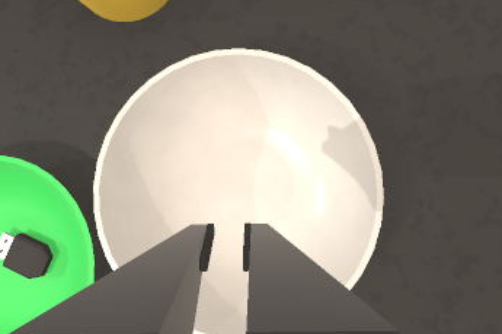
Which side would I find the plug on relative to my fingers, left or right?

left

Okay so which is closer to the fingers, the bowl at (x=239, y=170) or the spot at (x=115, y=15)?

bowl at (x=239, y=170)

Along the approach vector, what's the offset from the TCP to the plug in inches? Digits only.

3.5

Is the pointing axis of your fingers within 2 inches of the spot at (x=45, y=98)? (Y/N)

N

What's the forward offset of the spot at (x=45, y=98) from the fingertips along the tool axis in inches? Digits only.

5.1

